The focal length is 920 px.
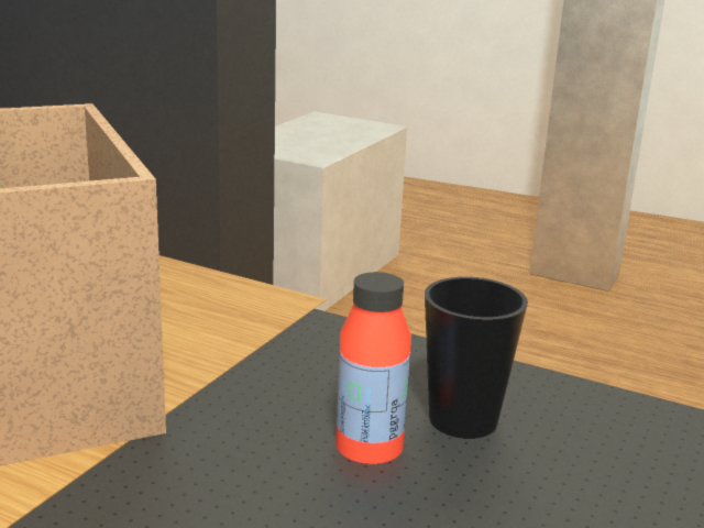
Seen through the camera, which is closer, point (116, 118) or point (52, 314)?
point (52, 314)

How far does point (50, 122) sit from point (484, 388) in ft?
1.213

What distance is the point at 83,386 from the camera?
21.80 inches

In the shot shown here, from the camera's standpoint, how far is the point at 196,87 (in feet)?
5.583

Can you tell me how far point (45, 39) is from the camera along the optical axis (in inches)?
72.07

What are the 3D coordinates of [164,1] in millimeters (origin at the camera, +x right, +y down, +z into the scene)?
(-342, -478, 1673)

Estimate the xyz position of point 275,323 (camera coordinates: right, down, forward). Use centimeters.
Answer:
(-6.2, 4.8, 74.3)

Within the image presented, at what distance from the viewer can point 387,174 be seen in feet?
9.430

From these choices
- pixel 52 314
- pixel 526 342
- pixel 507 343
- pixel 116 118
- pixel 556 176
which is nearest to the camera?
pixel 52 314

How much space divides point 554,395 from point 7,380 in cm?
36.8

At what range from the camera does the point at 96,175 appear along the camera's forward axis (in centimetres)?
67.2

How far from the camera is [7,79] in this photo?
75.37 inches

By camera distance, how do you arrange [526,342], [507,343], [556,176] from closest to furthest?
[507,343], [526,342], [556,176]

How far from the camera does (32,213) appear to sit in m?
0.503

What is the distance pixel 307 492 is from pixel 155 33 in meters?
1.336

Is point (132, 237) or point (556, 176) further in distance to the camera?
point (556, 176)

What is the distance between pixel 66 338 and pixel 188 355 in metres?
0.158

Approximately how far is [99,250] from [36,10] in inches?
57.56

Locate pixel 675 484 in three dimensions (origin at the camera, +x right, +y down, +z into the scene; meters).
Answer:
(0.198, 0.135, 0.563)

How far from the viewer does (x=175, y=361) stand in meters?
0.678

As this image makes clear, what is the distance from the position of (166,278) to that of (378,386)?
32.9 cm

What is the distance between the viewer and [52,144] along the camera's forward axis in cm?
68.4
